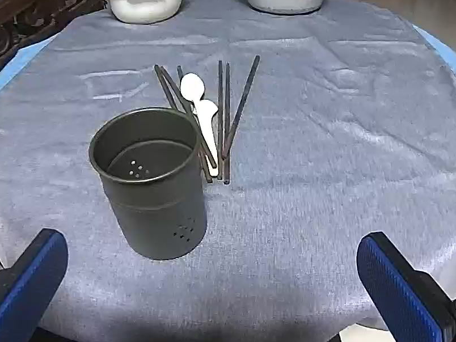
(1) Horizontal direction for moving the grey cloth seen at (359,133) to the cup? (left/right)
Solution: left
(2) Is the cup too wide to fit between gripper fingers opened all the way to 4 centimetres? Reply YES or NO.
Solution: YES
